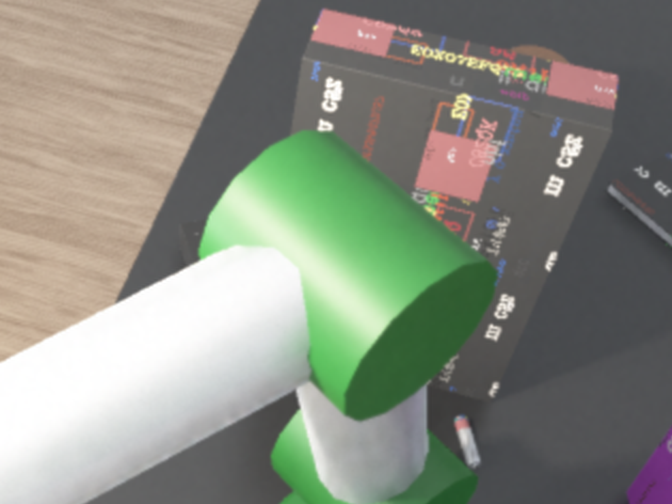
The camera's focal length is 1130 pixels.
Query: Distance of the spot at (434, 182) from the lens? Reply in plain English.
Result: The depth is 789 mm.
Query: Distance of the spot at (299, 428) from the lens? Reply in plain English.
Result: The depth is 700 mm.
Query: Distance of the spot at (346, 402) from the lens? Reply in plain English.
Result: The depth is 469 mm.
